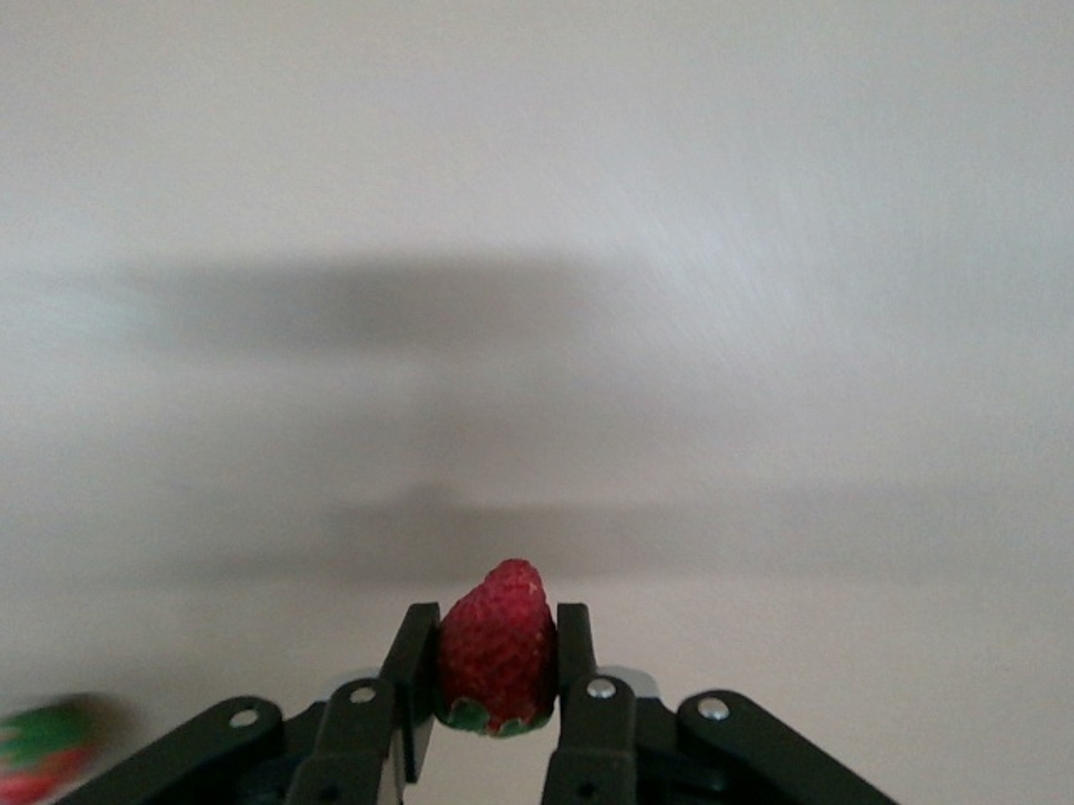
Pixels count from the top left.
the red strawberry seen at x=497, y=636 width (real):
1 in
